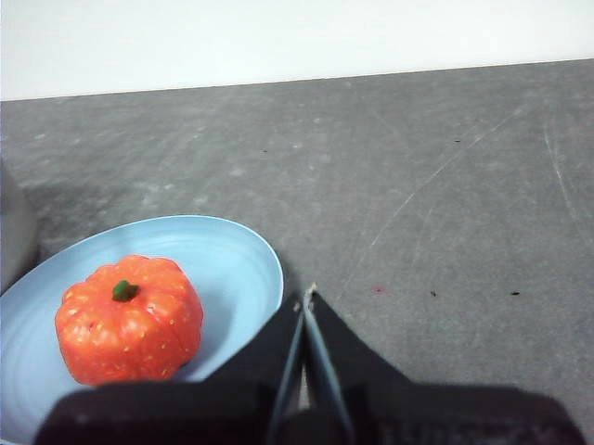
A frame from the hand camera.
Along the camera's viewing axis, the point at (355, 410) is 2.6 in out.
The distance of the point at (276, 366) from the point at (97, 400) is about 1.4 in.
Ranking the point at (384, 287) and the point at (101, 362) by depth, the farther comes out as the point at (384, 287).
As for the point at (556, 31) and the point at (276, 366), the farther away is the point at (556, 31).
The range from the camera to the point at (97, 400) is 2.1 in.
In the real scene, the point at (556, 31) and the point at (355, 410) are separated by 30.6 in, point to point.
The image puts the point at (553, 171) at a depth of 15.8 in.
